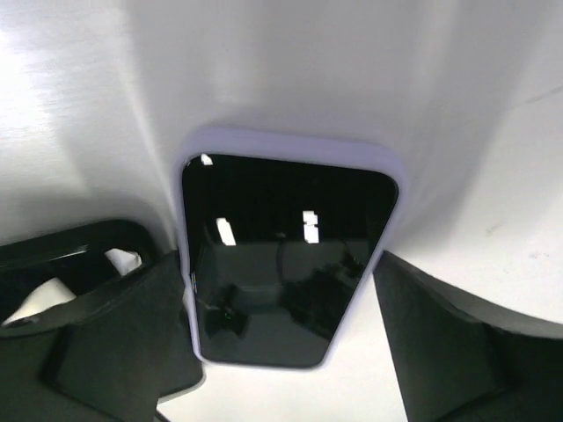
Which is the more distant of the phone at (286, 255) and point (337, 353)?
point (337, 353)
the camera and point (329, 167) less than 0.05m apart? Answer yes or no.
no
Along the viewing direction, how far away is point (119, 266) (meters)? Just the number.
0.133
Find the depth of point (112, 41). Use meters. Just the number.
0.088
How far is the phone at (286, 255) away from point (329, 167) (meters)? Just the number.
0.040
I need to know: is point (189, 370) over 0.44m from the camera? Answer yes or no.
no
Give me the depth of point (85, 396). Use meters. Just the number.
0.075
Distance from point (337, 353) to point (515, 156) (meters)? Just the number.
0.152
